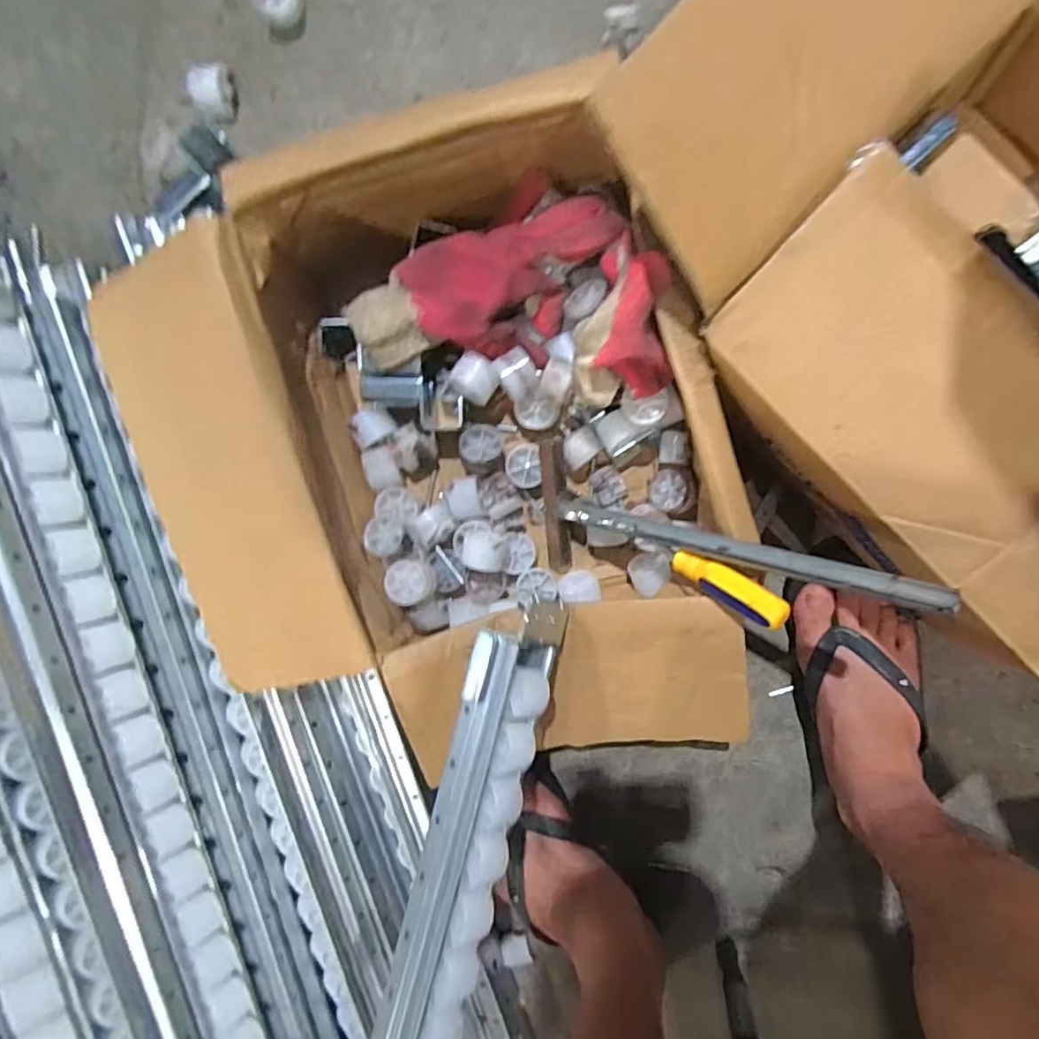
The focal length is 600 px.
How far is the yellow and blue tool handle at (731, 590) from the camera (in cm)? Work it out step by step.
Edge pixels: (673, 554), (786, 623)
True size ≈ 8.9 cm
Apparent size = √((786 - 673)² + (623 - 554)²) = 132 px
Distance = focal length × true size / apparent size = 600 × 8.9 / 132 = 40.5 cm
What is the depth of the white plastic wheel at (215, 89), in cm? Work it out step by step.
Edge pixels: (216, 62), (216, 123)
True size ≈ 5.0 cm
Apparent size = 123 - 62 = 61 px
Distance = focal length × true size / apparent size = 600 × 5.0 / 61 = 49.2 cm
